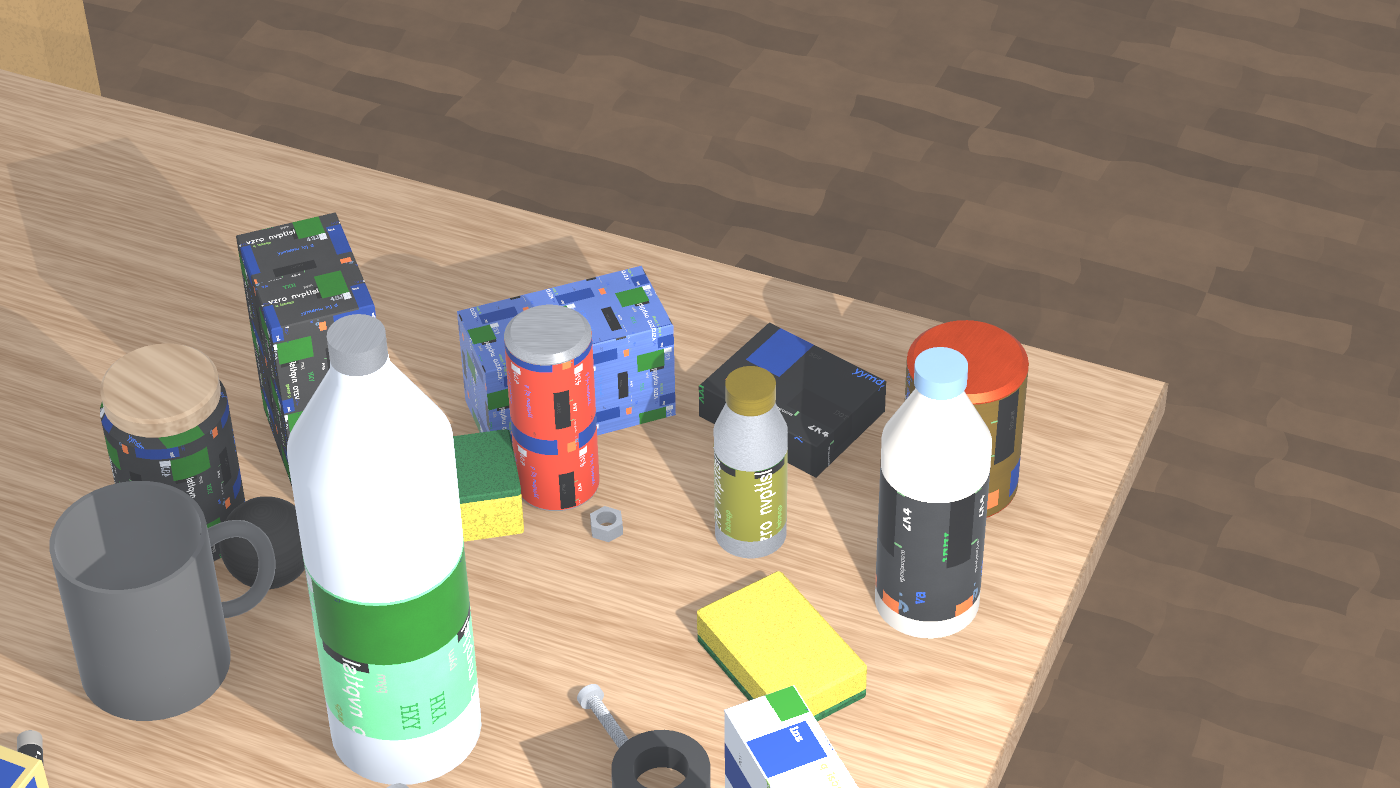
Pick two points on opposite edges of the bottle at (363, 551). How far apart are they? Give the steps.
Actual size ≈ 8.6 cm
Opposite edges: (303, 558), (463, 540)
Apparent size = sqrt((463 - 303)^2 + (558 - 540)^2) = 161 px
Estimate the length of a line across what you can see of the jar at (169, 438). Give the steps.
Actual size ≈ 7.5 cm
Opposite edges: (107, 449), (232, 427)
Apparent size = sqrt((232 - 107)^2 + (449 - 427)^2) = 127 px
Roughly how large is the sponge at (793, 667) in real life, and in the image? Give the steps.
Actual size ≈ 9.7 cm
Opposite edges: (728, 595), (834, 712)
Apparent size = sqrt((834 - 728)^2 + (712 - 595)^2) = 158 px
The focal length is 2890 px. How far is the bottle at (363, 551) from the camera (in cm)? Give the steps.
Depth = focal length * actual size / apparent size = 2890 * 8.6 / 161 = 154.4 cm
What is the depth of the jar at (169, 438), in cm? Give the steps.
Depth = focal length * actual size / apparent size = 2890 * 7.5 / 127 = 170.7 cm
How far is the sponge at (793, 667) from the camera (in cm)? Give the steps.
Depth = focal length * actual size / apparent size = 2890 * 9.7 / 158 = 177.4 cm
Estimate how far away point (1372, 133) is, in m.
3.52
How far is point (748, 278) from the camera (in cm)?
197.9
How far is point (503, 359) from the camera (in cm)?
180.5
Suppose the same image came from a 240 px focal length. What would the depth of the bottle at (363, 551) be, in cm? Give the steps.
Depth = focal length * actual size / apparent size = 240 * 8.6 / 161 = 12.8 cm
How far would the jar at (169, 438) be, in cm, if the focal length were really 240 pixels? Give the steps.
Depth = focal length * actual size / apparent size = 240 * 7.5 / 127 = 14.2 cm
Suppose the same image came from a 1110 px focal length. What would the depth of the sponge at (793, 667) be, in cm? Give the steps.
Depth = focal length * actual size / apparent size = 1110 * 9.7 / 158 = 68.1 cm
